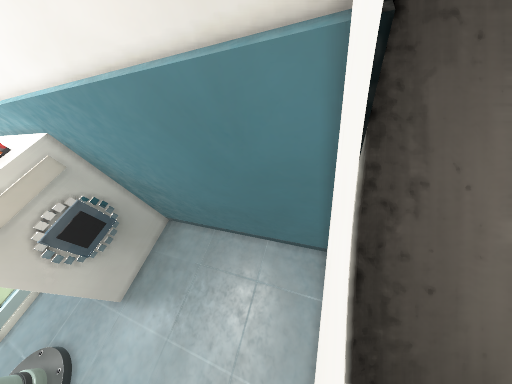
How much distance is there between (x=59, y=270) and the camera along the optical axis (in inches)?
35.49

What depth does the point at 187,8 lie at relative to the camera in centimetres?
33.8

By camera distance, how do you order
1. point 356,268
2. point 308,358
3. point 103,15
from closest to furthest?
1. point 356,268
2. point 103,15
3. point 308,358

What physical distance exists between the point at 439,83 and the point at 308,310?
1029 millimetres

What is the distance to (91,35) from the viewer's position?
436mm

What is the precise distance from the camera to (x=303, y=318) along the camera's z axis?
885mm

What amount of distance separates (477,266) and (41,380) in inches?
71.16

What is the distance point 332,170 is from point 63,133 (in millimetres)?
1082

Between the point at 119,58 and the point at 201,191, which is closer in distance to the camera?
the point at 119,58

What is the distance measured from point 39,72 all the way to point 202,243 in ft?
3.48

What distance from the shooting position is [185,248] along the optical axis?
129.1 cm

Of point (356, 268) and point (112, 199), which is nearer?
point (356, 268)

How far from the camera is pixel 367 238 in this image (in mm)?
264

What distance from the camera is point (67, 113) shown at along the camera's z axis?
0.65m

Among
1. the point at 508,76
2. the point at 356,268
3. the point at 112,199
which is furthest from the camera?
the point at 112,199

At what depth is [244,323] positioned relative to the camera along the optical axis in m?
0.94

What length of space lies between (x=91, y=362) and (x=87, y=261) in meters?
0.57

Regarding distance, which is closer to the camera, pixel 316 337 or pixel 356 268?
pixel 356 268

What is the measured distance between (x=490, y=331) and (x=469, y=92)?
0.310 feet

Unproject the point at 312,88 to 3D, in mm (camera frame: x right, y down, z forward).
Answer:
(105, -192, 340)

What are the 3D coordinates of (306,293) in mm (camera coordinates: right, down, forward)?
(259, 520, 940)

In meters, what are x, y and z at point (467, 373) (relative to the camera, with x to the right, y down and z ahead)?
(0.078, 0.067, 0.068)

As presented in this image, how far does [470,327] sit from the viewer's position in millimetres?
69
